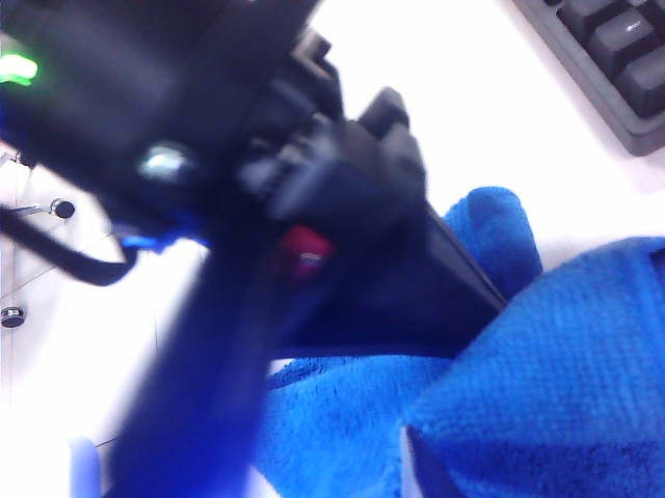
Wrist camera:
### Identify whichever of the keyboard at pixel (608, 62) and the point at (290, 268) lies farther from the camera.
the keyboard at pixel (608, 62)

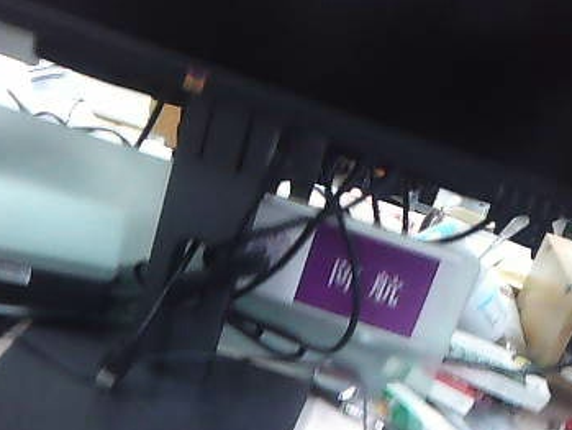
### Identify whichever of the point at (274, 12) and the point at (295, 288) lies farther from the camera.
the point at (295, 288)

